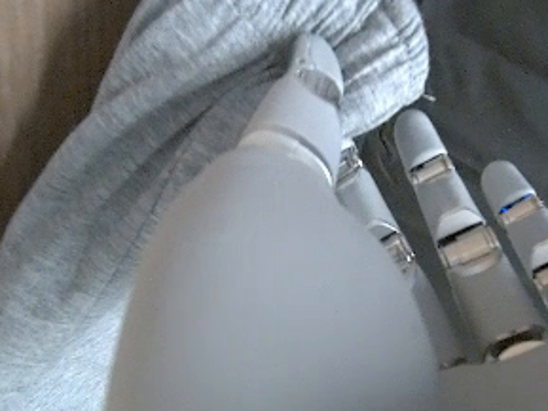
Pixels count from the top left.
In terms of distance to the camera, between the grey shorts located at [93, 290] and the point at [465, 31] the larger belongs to the point at [465, 31].
